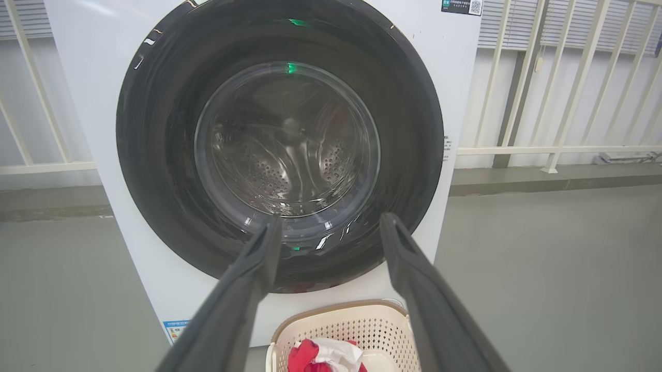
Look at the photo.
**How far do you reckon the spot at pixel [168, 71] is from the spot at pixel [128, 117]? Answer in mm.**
85 millimetres.

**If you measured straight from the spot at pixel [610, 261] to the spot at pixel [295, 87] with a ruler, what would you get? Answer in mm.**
1242 millimetres.

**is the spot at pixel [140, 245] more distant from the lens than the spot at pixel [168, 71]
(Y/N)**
Y.

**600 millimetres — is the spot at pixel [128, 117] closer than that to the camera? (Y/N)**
Y.

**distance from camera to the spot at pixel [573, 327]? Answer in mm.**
626 millimetres.

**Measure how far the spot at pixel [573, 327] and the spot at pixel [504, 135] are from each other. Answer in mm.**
1084 millimetres.

